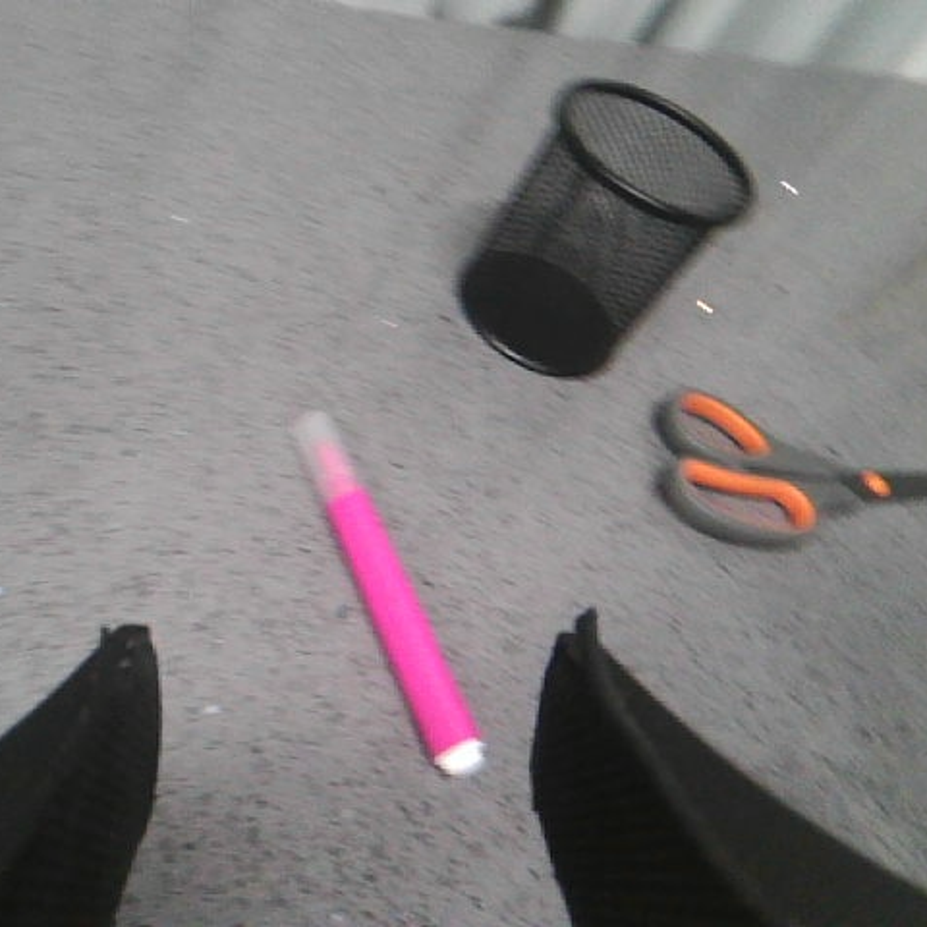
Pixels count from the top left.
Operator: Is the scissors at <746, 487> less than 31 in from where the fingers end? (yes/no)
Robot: Yes.
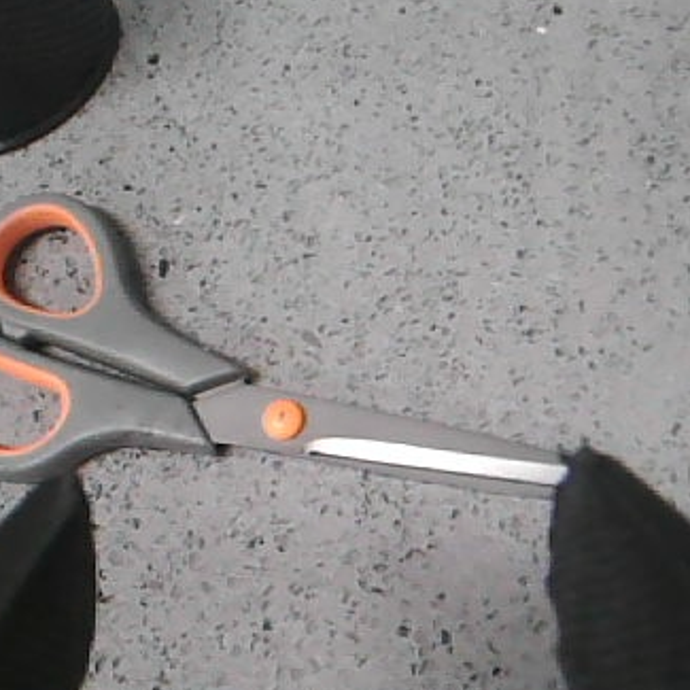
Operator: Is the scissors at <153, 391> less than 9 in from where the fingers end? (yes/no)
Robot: Yes.
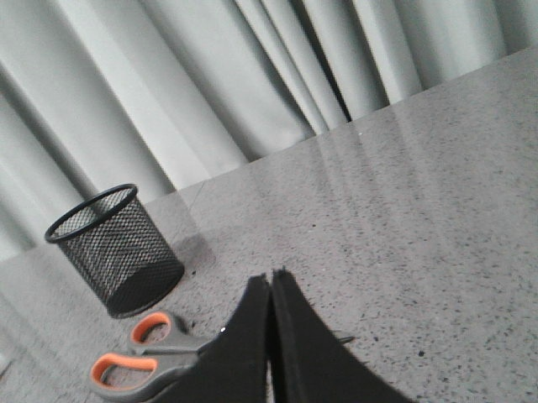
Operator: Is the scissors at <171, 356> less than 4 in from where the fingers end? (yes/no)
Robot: No.
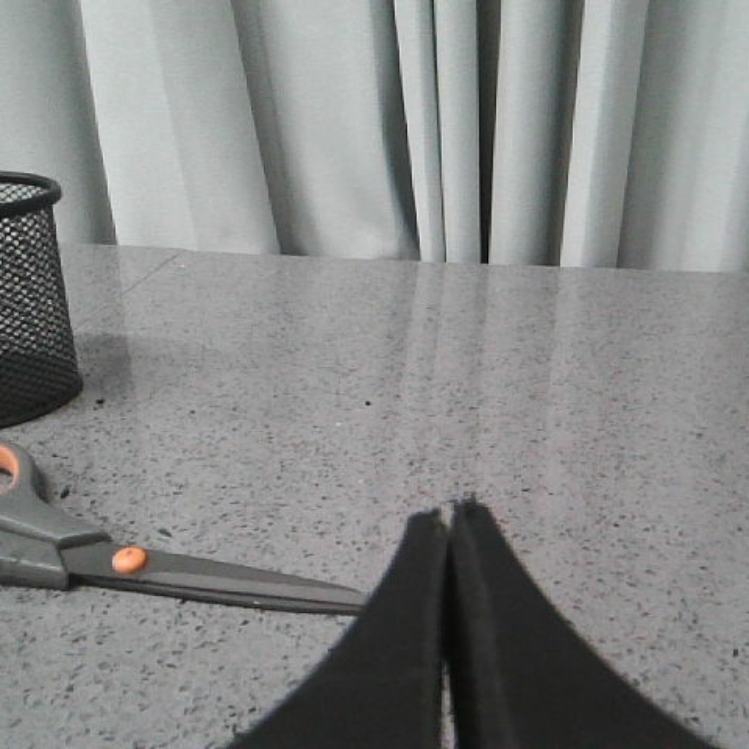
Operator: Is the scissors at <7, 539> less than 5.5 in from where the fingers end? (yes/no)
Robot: No.
